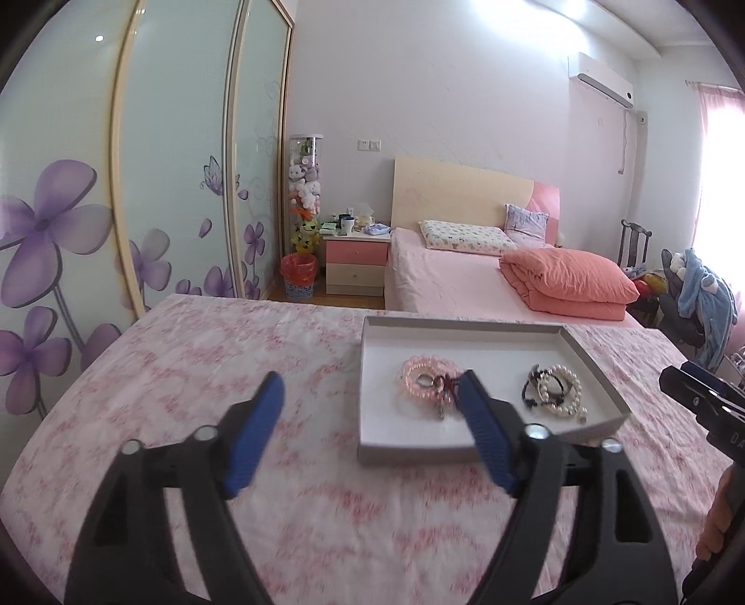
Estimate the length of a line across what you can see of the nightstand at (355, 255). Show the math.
True span ≈ 46.0 cm
Edges: (354, 294), (357, 232)
Span in pixels = sqrt((357 - 354)^2 + (294 - 232)^2) = 62 px
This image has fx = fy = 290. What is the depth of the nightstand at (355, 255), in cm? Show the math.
Depth = focal length * true span / span in pixels = 290 * 46.0 / 62 = 215.2 cm
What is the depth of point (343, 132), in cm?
190.7
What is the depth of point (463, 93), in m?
1.724
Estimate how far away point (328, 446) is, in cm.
24.1
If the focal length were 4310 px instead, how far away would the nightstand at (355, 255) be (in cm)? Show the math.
Depth = focal length * true span / span in pixels = 4310 * 46.0 / 62 = 3197.7 cm
